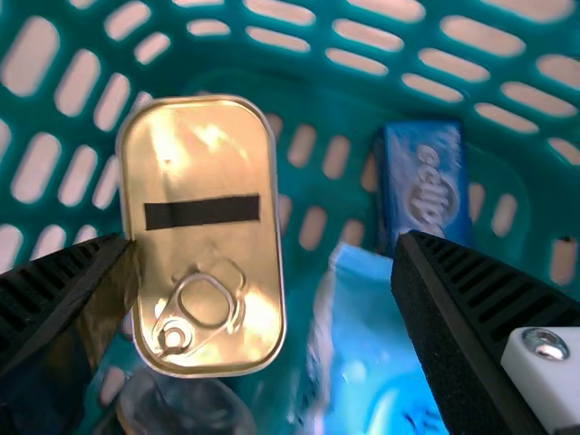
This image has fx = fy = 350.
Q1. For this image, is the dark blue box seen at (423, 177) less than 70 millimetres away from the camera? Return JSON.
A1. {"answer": false}

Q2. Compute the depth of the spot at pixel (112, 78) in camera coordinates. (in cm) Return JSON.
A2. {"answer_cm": 12.9}

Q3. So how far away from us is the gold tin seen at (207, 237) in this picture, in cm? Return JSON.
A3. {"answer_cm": 12.3}

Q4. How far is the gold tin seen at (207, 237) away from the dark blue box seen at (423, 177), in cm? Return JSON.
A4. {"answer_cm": 9.7}

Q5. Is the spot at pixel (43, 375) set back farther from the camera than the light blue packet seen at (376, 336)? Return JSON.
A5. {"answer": false}

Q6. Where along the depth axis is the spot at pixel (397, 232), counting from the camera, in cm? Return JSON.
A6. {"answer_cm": 15.6}

